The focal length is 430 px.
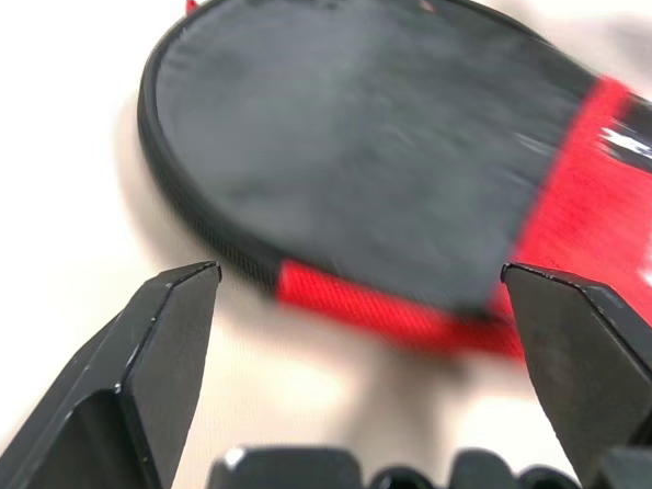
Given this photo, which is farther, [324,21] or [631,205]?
[324,21]

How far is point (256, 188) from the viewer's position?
0.128 m

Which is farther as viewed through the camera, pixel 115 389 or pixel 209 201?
pixel 209 201

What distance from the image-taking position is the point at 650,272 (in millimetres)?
121

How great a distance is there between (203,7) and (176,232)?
105mm

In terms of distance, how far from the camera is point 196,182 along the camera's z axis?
124 millimetres

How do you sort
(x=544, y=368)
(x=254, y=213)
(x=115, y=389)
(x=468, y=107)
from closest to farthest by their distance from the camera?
1. (x=115, y=389)
2. (x=544, y=368)
3. (x=254, y=213)
4. (x=468, y=107)

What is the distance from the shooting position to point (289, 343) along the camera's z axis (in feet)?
0.371

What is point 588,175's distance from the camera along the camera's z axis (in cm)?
13.8

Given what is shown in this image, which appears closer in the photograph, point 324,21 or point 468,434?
point 468,434

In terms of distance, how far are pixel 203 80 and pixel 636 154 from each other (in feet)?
0.503

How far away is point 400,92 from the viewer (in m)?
0.173

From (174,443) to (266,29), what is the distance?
158 millimetres

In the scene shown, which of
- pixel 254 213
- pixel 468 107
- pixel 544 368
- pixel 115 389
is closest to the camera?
pixel 115 389

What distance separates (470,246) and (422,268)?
0.064 ft

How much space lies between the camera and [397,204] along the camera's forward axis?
0.426 feet

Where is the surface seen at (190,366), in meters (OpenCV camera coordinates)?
(-0.026, 0.023, 0.082)

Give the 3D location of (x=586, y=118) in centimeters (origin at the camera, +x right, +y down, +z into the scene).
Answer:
(9.2, -4.4, 15.0)

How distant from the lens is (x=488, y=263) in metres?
0.121

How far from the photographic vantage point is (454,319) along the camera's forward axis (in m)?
0.114

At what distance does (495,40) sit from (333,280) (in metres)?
0.156

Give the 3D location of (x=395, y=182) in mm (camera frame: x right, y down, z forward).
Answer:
(22, -20, 137)

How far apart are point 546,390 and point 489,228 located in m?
0.059
